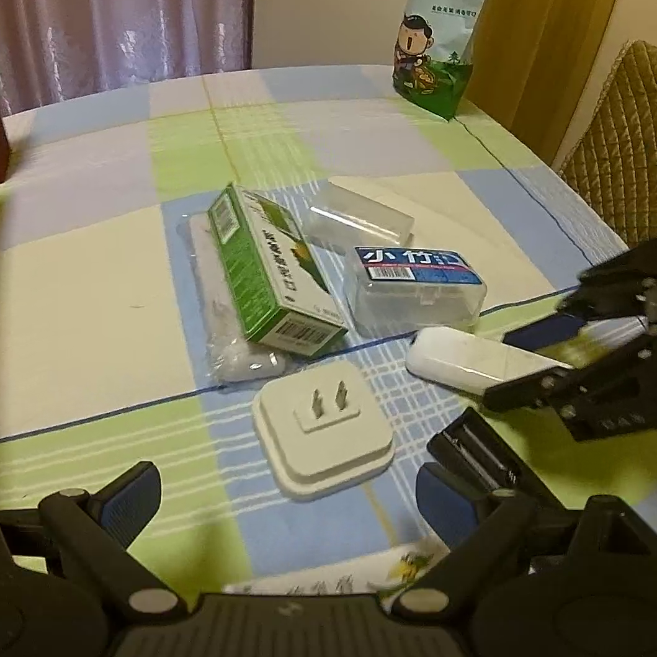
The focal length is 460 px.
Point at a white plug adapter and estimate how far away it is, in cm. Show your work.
Location: (326, 435)
Endpoints: (264, 450), (380, 407)
Span in the image = sqrt((380 - 264)^2 + (450 - 407)^2) = 124 px
Actual span ≈ 6.1 cm
Distance from the camera = focal length * actual span / span in the image = 460 * 6.1 / 124 = 22.6 cm
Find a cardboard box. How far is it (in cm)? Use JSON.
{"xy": [281, 294], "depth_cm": 23.4}
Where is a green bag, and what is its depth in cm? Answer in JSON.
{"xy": [432, 51], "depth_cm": 43.1}
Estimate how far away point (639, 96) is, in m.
0.569
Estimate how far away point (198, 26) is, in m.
1.106
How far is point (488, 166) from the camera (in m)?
0.435
